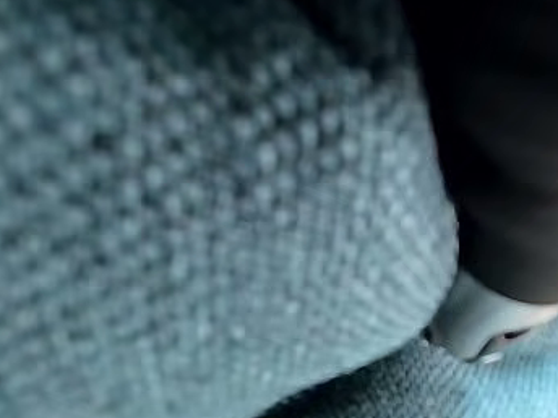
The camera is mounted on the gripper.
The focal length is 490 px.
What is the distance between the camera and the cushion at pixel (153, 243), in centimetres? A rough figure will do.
6

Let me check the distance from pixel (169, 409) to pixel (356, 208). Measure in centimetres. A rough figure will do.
4

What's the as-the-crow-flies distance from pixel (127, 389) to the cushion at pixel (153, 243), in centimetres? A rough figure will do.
2

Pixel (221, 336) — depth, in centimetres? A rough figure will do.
6

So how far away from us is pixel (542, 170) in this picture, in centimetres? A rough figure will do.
6

